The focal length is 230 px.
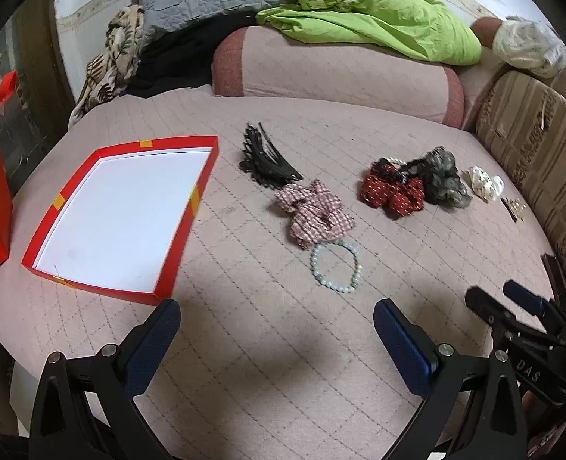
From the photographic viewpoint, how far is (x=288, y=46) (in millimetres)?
467

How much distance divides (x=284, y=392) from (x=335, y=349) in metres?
0.057

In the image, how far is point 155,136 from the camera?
15.35 inches

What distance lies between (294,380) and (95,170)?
17.88 inches

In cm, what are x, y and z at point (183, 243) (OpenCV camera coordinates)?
(-10.4, 1.4, 22.5)

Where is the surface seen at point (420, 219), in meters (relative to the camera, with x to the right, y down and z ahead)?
(0.191, -0.015, 0.277)

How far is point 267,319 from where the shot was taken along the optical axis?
18.7 centimetres

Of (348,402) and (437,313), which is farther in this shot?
(437,313)

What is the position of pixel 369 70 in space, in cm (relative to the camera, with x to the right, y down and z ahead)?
(23.8, -43.7, 48.3)

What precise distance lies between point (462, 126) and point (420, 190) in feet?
1.895

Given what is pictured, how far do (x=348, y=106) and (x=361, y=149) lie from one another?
22.1 cm

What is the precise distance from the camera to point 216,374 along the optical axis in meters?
0.154

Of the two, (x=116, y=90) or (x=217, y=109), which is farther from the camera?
(x=116, y=90)

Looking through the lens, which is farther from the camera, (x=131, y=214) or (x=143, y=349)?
(x=131, y=214)

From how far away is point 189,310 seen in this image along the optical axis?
18.6 cm

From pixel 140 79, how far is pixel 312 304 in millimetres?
835

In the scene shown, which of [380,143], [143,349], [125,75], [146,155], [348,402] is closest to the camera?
[143,349]

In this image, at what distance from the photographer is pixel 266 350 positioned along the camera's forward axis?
170mm

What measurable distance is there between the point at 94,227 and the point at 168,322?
250 mm

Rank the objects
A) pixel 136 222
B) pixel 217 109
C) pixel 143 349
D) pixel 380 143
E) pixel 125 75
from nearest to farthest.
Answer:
pixel 143 349 < pixel 136 222 < pixel 380 143 < pixel 217 109 < pixel 125 75

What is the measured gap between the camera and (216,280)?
208mm

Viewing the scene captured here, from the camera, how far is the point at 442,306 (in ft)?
0.640

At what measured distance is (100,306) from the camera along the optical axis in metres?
0.172
